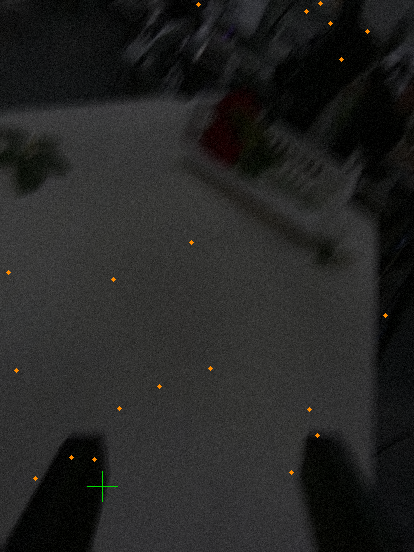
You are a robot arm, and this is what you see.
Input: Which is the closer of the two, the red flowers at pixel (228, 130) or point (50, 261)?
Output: When the red flowers at pixel (228, 130) and point (50, 261) are compared by distance to the camera, the closer is point (50, 261).
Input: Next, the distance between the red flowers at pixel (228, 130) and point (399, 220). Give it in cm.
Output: Taking depth into account, the red flowers at pixel (228, 130) and point (399, 220) are 85.7 centimetres apart.
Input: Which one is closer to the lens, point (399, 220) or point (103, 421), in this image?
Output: In this photo, of point (399, 220) and point (103, 421), the one closer to the camera is point (103, 421).
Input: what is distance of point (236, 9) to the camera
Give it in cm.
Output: Point (236, 9) appears at a camera distance of 249.9 centimetres.
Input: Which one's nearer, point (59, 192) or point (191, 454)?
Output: When point (59, 192) and point (191, 454) are compared by distance to the camera, the closer is point (191, 454).
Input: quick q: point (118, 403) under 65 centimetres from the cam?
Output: Yes
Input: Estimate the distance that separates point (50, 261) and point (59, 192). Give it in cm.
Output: A string stretched from point (50, 261) to point (59, 192) would measure 14.3 centimetres.
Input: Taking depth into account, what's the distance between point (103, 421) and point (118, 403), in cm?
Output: The distance from point (103, 421) to point (118, 403) is 2.1 centimetres.
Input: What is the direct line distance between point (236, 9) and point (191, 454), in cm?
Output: Point (191, 454) lies at a distance from point (236, 9) of about 308.8 centimetres.
